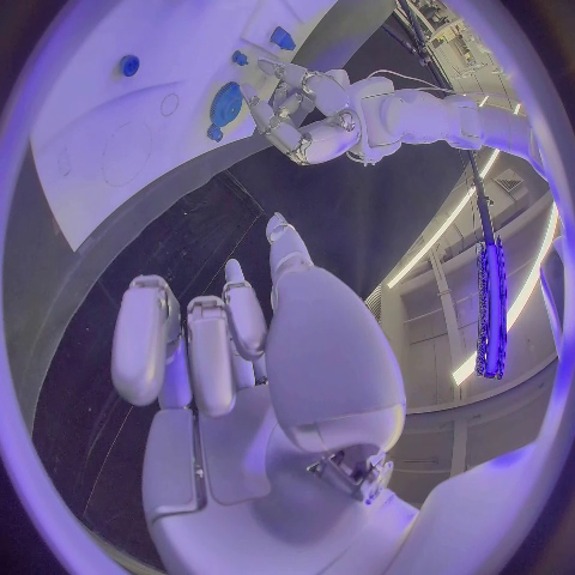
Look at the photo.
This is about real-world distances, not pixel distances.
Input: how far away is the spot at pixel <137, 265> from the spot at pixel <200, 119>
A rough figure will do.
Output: 65 centimeters
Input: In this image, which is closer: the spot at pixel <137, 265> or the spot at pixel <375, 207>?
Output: the spot at pixel <137, 265>
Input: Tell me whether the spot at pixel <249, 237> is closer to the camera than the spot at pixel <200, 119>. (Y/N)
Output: N
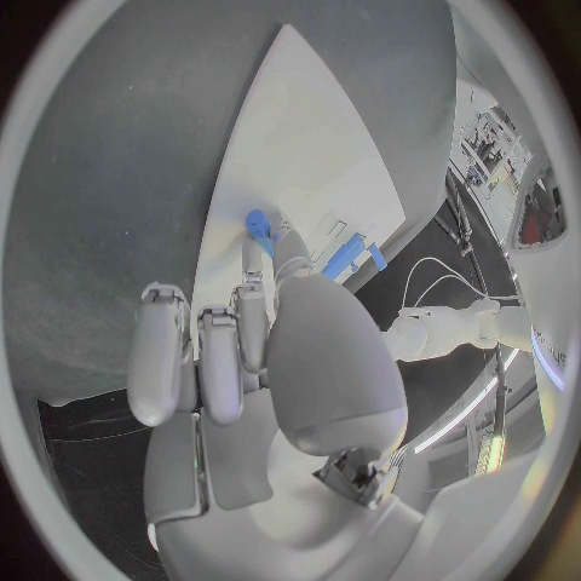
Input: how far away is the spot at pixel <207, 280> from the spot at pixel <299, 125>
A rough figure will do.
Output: 12 centimeters
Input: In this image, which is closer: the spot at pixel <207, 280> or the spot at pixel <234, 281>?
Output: the spot at pixel <207, 280>
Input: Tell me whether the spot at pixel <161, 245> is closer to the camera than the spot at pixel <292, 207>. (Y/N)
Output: Y
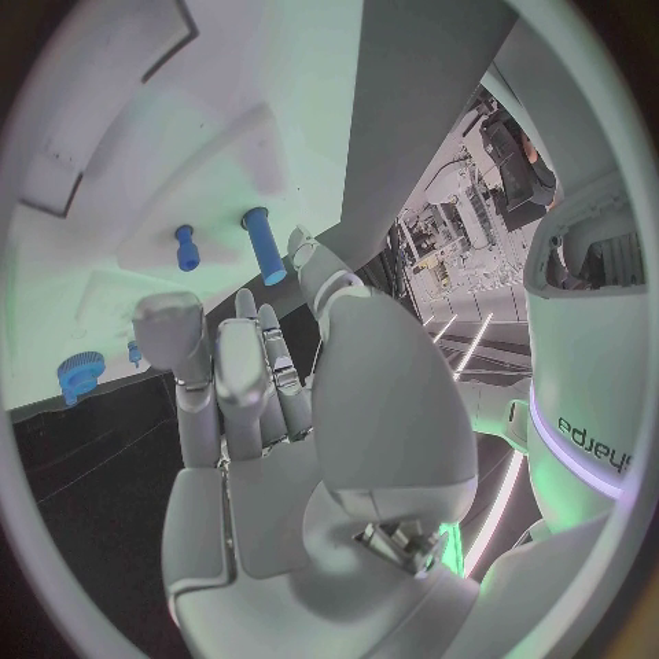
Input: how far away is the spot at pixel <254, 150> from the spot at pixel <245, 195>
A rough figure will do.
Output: 3 centimeters
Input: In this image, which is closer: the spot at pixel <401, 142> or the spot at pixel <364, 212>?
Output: the spot at pixel <401, 142>
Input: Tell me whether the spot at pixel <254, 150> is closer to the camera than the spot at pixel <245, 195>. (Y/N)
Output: Y
